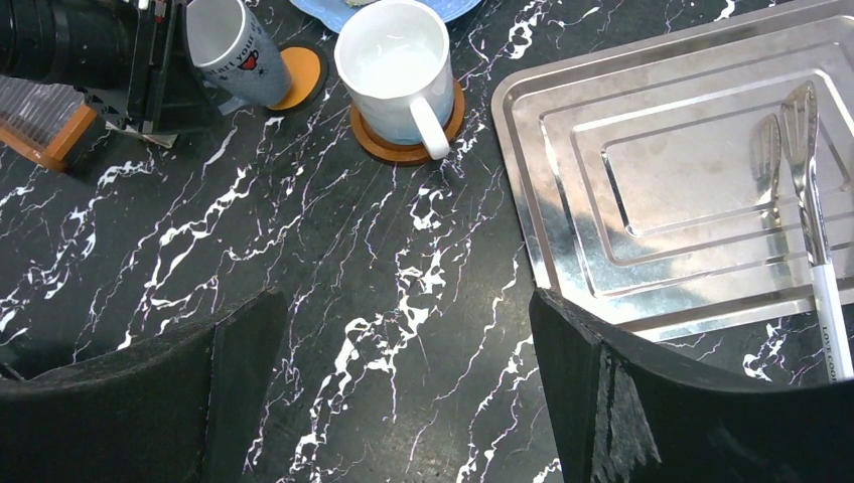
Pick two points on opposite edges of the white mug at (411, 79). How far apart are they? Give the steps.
True span ≈ 8.5 cm
Edge pixels: (341, 79), (452, 79)
Span in pixels = 452 - 341 = 111 px
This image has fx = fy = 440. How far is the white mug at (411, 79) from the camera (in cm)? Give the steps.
Distance from the camera = focal length × true span / span in pixels = 440 × 8.5 / 111 = 33.7 cm
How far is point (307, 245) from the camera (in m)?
0.404
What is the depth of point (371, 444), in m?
0.354
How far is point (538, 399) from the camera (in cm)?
34.4
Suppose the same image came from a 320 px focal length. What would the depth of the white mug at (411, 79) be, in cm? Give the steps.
Distance from the camera = focal length × true span / span in pixels = 320 × 8.5 / 111 = 24.5 cm
